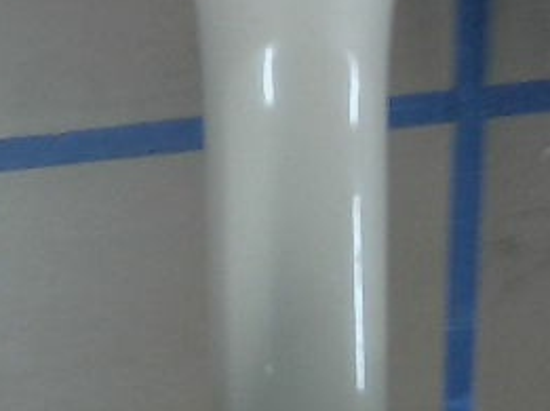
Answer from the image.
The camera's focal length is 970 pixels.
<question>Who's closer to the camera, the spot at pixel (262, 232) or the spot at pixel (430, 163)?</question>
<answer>The spot at pixel (262, 232) is nearer the lens.</answer>
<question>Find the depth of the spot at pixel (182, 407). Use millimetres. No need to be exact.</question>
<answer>Somewhere near 315 millimeters.</answer>
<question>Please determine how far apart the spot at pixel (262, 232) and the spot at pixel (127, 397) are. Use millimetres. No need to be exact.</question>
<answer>About 202 millimeters.</answer>
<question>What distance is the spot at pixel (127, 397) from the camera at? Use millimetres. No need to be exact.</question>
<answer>The spot at pixel (127, 397) sits about 310 millimeters away.</answer>
